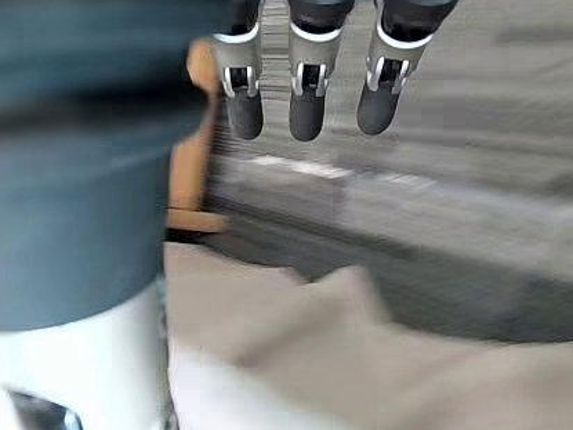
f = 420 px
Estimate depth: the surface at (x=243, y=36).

Around 137 mm.

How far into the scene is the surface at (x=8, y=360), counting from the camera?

Depth: 72 mm.

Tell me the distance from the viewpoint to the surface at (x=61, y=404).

The camera is 78 mm from the surface at (x=61, y=404).

